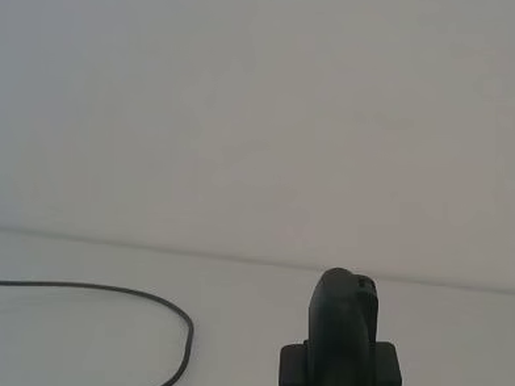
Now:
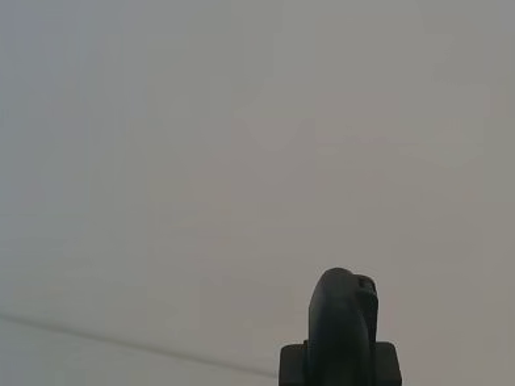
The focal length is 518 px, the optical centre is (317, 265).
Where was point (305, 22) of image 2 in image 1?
out of view
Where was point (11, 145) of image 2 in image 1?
out of view
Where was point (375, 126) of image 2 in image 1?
out of view
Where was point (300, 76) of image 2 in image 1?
out of view
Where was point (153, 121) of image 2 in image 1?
out of view
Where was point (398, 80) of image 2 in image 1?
out of view
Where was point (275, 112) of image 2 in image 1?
out of view
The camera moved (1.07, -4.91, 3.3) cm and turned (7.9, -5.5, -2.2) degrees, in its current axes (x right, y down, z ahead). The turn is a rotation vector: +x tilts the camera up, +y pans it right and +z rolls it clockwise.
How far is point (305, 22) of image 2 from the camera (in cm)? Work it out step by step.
Same point in image 1: out of view, so can't triangulate
Depth by eye ≈ 42.7 cm
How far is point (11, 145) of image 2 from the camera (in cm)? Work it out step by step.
Same point in image 1: out of view, so can't triangulate
Depth by eye ≈ 56.6 cm
